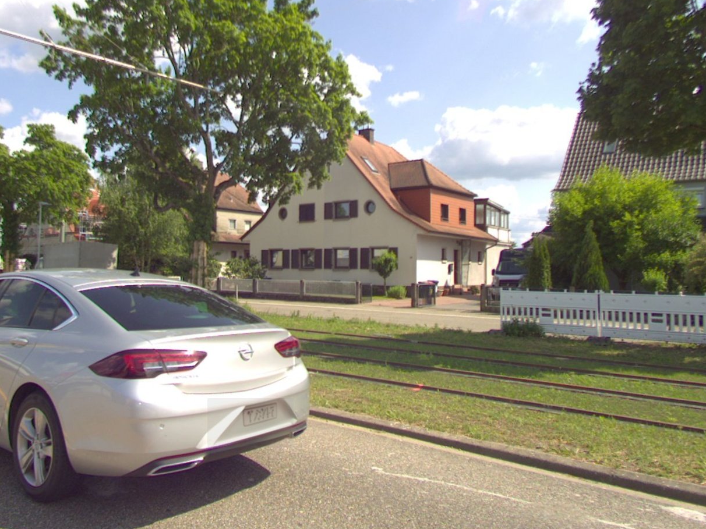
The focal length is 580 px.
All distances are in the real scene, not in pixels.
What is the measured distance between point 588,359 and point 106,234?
32.6 metres

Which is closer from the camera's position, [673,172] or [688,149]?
[688,149]

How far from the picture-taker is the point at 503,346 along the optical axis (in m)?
13.0

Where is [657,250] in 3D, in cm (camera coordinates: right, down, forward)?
(1095, -53, 2298)

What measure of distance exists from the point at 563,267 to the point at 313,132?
14095mm

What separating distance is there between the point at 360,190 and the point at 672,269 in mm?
16607

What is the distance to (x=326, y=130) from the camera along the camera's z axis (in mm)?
21317

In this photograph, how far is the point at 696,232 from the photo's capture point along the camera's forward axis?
2296cm

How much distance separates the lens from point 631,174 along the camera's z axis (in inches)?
1042

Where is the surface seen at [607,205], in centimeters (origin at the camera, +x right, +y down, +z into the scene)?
(1049, -246, 2605)

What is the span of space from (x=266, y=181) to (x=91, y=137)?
7823 mm

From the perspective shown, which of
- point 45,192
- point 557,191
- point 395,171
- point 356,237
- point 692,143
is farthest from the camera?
point 395,171

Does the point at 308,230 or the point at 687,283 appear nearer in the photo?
the point at 687,283

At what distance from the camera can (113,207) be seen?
117ft

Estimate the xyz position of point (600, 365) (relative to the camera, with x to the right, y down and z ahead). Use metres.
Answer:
(4.19, 1.67, 10.78)

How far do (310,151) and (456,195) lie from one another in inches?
529

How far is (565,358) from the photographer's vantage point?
11.5 m

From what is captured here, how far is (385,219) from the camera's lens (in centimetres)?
3304

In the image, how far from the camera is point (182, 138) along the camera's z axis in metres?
24.9

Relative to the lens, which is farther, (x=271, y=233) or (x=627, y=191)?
(x=271, y=233)

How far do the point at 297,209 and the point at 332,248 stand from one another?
3.71 metres

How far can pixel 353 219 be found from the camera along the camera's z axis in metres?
34.2

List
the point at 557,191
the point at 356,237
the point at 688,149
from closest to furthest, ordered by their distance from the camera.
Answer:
the point at 688,149, the point at 557,191, the point at 356,237
